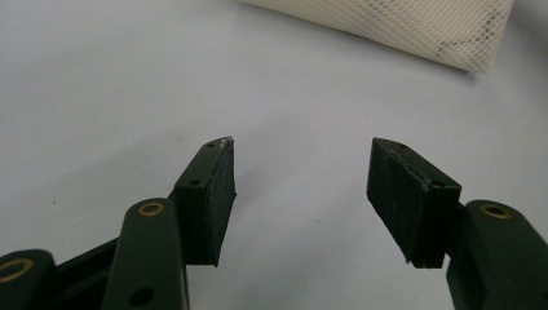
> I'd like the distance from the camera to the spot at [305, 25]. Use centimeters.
19.4
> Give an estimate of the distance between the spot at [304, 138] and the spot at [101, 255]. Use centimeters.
11.9
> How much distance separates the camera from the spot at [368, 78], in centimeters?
19.4
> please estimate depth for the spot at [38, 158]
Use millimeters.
122
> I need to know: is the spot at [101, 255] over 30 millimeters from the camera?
Yep.
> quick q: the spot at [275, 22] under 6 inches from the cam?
Nope.
